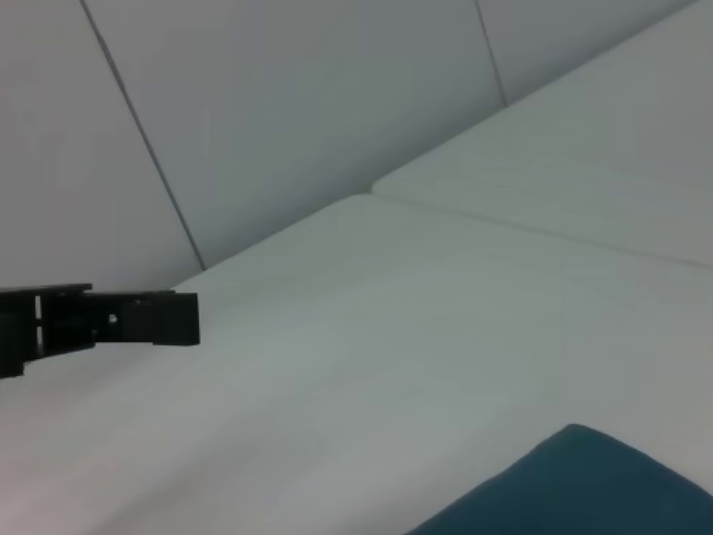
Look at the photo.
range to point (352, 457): 51.3 centimeters
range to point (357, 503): 47.5 centimeters
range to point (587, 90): 95.9 centimeters
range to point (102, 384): 72.9 centimeters
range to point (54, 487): 60.9 centimeters
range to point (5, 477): 64.7 centimeters
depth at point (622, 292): 56.8 centimeters
